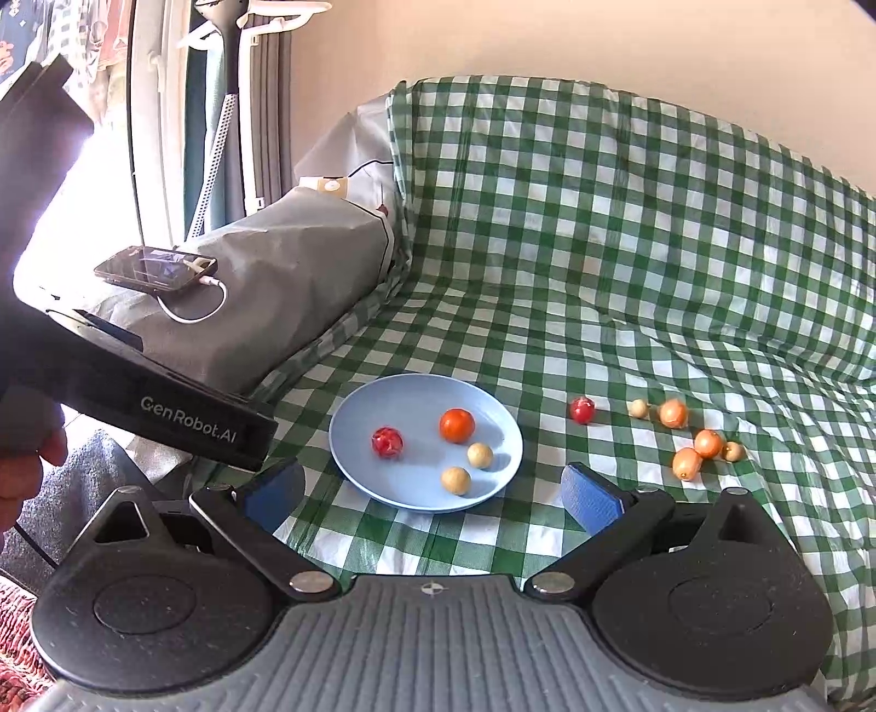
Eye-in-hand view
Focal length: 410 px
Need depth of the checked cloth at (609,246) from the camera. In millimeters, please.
675 mm.

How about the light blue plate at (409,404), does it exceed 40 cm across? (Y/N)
N.

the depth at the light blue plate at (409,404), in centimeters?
47 cm.

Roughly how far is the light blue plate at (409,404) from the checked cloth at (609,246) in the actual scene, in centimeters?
48 cm.

